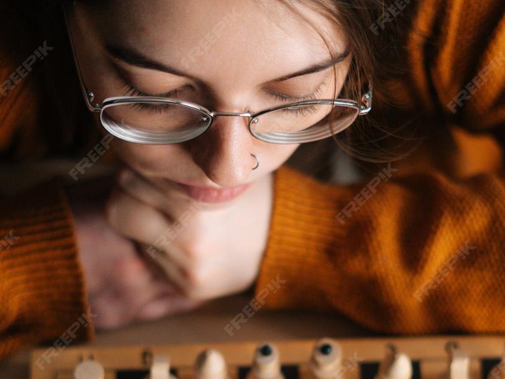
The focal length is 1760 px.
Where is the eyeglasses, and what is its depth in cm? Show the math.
Pixel: (199, 118)
Edges: (88, 106), (364, 113)
Size in pixels = √((364 - 88)² + (113 - 106)²) = 276 px
Actual size ≈ 13.4 cm
Distance = focal length · actual size / size in pixels = 1760 · 13.4 / 276 = 85.4 cm
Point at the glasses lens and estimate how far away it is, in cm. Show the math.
Pixel: (155, 120)
Edges: (102, 117), (210, 122)
Size in pixels = √((210 - 102)² + (122 - 117)²) = 108 px
Actual size ≈ 5.2 cm
Distance = focal length · actual size / size in pixels = 1760 · 5.2 / 108 = 84.7 cm
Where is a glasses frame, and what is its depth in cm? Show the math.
Pixel: (201, 110)
Edges: (83, 95), (364, 115)
Size in pixels = √((364 - 83)² + (115 - 95)²) = 282 px
Actual size ≈ 13.8 cm
Distance = focal length · actual size / size in pixels = 1760 · 13.8 / 282 = 86.1 cm
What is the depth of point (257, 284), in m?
0.96
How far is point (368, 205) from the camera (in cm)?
96.6
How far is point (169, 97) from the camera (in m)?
0.83
